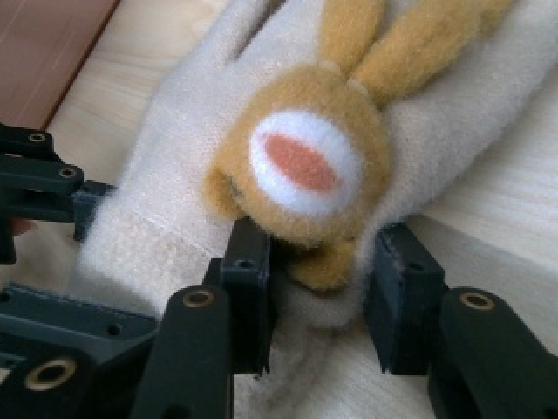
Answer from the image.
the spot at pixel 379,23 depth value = 88 millimeters.
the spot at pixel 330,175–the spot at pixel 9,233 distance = 131 millimeters.
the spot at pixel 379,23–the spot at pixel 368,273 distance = 58 millimeters.
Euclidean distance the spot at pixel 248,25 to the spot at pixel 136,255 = 74 millimeters.
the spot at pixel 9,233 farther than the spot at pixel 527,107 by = 41 millimeters.
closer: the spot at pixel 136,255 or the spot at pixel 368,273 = The spot at pixel 368,273.
